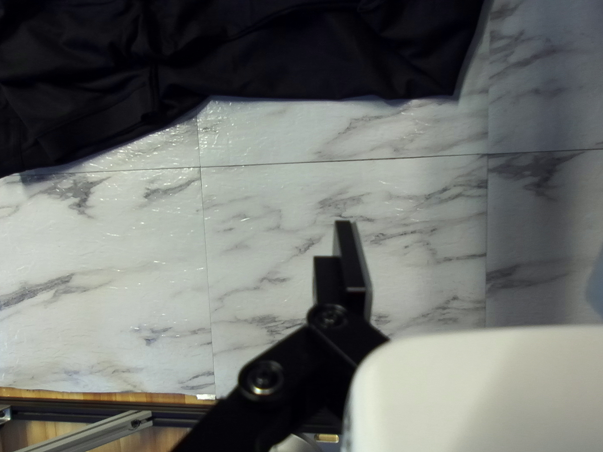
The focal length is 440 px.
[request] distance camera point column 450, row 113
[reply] 454 millimeters
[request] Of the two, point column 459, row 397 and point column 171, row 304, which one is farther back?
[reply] point column 171, row 304
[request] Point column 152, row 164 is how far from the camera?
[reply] 497 millimeters
